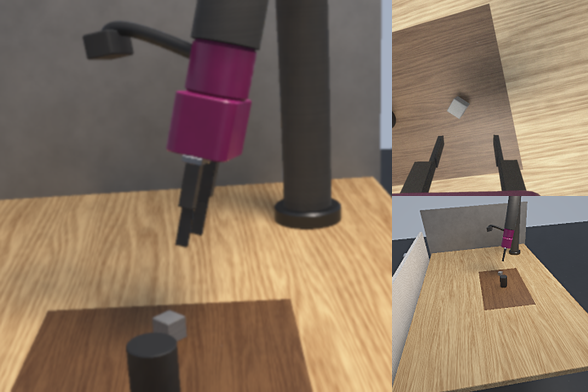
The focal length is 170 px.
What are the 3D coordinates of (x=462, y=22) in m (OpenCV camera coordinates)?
(-0.040, -0.109, 0.244)

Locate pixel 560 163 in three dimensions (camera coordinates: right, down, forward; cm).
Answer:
(10.9, 10.1, 26.9)

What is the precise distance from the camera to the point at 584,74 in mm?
243

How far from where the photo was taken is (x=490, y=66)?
252mm

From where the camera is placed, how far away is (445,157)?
28.4 cm

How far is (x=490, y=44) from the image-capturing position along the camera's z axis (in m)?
0.246

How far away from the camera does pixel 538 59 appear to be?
9.65 inches

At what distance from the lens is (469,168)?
0.930 feet

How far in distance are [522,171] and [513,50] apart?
189mm

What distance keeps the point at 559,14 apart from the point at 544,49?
4.8 centimetres

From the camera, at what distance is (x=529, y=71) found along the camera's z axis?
0.249 meters

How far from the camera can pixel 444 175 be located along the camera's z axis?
290mm

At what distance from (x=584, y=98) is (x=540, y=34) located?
11.0 centimetres

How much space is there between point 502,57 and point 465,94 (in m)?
0.078

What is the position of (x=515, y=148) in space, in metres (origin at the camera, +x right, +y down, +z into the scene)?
(0.039, 0.079, 0.270)

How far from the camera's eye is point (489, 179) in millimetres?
285

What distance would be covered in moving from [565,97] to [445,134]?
19.3 cm
